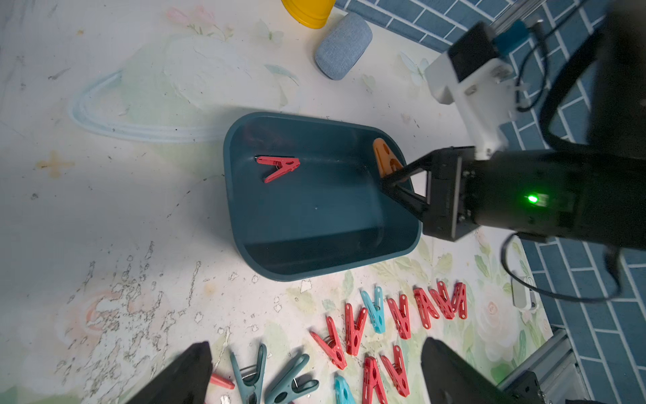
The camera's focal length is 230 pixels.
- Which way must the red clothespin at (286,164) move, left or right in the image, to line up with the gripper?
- Right.
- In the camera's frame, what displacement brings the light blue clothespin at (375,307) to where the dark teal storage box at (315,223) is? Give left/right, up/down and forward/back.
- Left 8.4 centimeters, up 10.9 centimeters and back 1.2 centimeters.
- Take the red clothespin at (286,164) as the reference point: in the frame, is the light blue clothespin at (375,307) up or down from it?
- Down.
